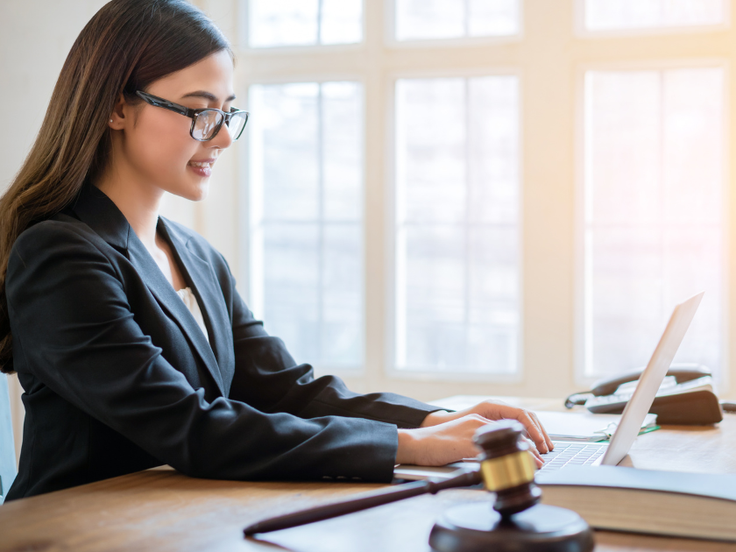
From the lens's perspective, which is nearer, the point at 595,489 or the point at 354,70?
the point at 595,489

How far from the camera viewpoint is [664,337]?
1.03m

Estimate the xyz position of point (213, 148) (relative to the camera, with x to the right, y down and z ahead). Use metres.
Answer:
(-0.28, -0.23, 1.58)

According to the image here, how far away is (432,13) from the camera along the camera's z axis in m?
4.03

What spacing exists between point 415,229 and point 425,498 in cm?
307

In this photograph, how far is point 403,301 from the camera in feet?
13.6

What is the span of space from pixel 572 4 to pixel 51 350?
3.10m

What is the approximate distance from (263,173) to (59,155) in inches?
116

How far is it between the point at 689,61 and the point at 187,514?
324 cm

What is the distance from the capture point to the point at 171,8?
4.93ft

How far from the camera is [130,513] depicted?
103 centimetres

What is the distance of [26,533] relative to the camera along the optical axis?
3.12ft

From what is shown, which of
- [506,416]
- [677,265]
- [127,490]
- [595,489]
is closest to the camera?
[595,489]

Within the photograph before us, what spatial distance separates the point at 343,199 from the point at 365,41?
76cm

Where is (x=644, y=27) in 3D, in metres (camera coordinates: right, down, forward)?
(1.20, -1.08, 3.64)

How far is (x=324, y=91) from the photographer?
4213mm

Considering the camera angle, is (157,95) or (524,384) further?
(524,384)

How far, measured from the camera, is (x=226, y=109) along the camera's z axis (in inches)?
61.8

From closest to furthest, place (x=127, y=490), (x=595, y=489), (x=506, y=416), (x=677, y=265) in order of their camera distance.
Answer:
(x=595, y=489) < (x=127, y=490) < (x=506, y=416) < (x=677, y=265)

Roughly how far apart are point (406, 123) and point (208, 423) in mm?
3060

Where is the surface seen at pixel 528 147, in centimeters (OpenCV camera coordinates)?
(72, -58, 379)

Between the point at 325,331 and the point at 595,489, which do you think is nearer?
the point at 595,489

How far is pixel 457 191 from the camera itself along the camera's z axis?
13.2ft
